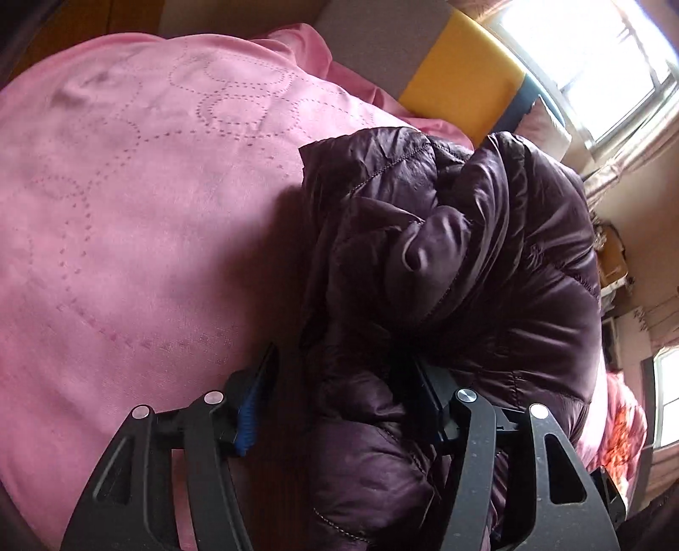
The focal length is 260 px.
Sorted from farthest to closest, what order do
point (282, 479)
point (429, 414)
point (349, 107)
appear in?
point (349, 107) > point (282, 479) > point (429, 414)

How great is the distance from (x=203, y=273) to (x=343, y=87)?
2.655 ft

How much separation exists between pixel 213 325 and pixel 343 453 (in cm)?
9.1

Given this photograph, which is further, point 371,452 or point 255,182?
point 255,182

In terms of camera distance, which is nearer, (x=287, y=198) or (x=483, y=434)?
(x=483, y=434)

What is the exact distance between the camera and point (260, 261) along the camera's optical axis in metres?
0.153

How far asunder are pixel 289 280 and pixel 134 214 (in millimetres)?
115

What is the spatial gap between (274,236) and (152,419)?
12.9 cm

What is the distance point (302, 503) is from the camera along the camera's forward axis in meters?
0.104

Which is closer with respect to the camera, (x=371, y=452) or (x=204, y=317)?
(x=371, y=452)

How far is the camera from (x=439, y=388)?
0.274 feet

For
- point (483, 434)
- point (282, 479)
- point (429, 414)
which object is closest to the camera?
point (483, 434)

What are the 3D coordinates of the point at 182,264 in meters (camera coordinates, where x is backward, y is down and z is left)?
(-0.131, -0.012, 0.090)

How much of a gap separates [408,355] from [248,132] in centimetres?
20.9

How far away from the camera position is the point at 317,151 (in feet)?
0.491

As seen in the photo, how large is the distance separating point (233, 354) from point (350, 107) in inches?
12.10

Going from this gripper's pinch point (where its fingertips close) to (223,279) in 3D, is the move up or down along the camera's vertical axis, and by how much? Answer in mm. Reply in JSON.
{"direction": "up", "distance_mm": 38}

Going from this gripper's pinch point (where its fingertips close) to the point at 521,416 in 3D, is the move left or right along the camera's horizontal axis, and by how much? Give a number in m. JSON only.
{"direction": "right", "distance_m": 0.063}

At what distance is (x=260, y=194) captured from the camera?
171 mm

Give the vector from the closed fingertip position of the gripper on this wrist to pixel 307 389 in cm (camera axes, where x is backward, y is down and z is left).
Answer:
(-0.3, 2.2, 1.7)

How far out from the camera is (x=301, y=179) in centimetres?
19.0

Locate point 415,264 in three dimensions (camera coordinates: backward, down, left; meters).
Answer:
(-0.093, -0.007, -0.028)

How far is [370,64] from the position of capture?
62.3 cm

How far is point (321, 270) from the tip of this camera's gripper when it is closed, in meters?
0.043

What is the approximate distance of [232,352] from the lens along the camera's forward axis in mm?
125

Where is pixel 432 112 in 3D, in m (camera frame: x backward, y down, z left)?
(-0.758, -0.625, -0.338)

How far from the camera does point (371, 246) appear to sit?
103 millimetres
